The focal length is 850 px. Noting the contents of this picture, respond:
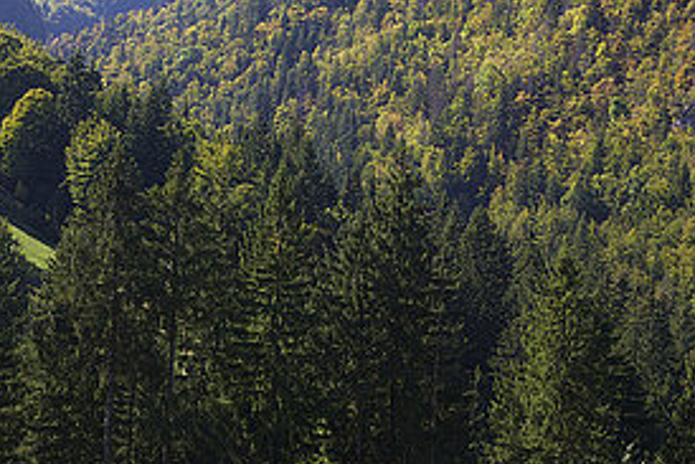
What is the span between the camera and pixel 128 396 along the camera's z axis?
40879 millimetres

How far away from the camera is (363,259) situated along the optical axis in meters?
41.6

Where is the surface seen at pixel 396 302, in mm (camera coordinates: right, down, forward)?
(2241, 3243, 40289)

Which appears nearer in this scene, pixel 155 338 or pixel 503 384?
pixel 155 338

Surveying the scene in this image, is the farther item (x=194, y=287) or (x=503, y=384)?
(x=503, y=384)

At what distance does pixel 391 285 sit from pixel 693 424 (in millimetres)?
14583

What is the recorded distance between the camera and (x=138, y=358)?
125 feet

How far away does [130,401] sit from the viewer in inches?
1597

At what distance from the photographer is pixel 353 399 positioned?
133 ft

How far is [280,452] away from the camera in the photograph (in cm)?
4060

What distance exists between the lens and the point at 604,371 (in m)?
44.3

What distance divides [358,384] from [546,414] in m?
8.44

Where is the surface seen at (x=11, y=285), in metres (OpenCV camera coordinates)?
(-17.86, 2.79, 44.82)

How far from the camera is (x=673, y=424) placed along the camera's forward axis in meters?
41.9

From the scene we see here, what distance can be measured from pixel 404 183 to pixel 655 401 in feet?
145

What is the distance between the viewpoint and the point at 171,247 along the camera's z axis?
38277 millimetres

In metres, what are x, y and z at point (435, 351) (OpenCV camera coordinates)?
(4.11, 5.62, 41.65)

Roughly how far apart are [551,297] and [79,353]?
22239mm

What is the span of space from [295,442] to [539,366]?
1193cm

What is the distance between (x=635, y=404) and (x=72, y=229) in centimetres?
4158
